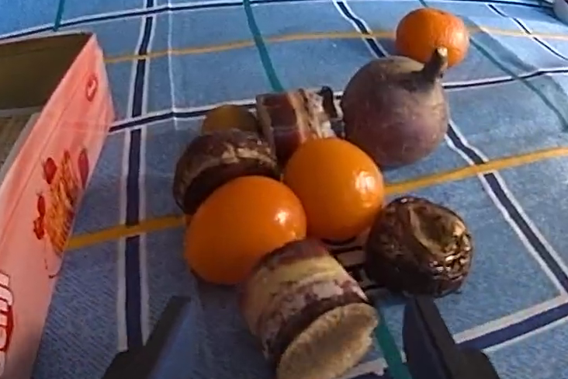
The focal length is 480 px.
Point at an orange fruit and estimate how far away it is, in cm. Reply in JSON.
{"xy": [252, 214], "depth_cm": 14.7}
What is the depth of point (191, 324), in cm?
10.7
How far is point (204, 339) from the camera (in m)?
0.139
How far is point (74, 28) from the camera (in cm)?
32.4
